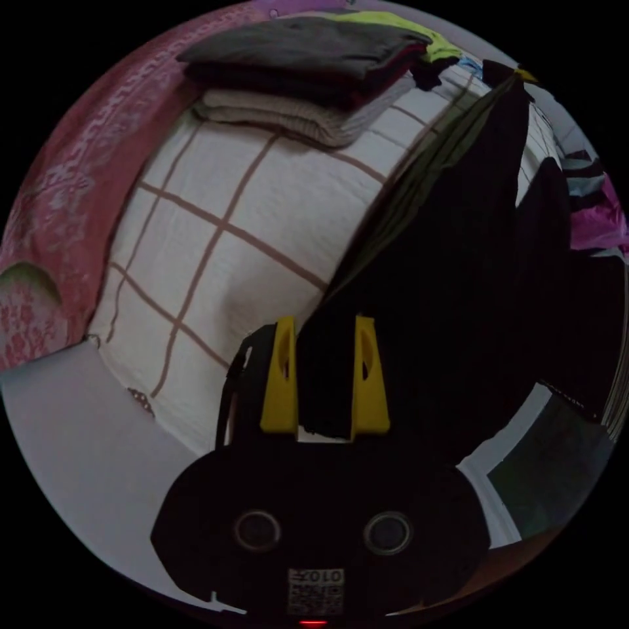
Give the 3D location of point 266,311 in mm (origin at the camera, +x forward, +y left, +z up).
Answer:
(282, 80, 15)

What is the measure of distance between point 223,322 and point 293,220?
20.4cm

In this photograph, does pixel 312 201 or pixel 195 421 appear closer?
pixel 312 201

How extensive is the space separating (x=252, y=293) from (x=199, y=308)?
0.113 meters

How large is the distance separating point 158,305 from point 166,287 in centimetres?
4.3

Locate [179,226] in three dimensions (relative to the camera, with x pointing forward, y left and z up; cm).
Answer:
(26.7, 26.6, 18.3)

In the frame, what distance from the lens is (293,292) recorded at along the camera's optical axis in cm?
27.4

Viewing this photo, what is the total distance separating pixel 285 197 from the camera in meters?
0.251

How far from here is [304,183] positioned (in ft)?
0.801

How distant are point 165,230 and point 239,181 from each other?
0.183 m

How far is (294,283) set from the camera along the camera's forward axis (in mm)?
272

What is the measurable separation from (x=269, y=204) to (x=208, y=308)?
20.6 cm

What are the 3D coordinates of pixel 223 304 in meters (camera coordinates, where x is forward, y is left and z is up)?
(0.288, 0.159, 0.028)

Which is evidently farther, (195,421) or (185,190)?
(195,421)

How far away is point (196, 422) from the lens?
31.4 cm

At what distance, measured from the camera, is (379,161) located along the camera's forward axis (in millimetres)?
225

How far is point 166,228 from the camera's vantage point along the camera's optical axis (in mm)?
267

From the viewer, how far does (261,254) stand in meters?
0.269

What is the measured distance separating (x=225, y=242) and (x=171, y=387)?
32.9cm

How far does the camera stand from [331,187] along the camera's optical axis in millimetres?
242
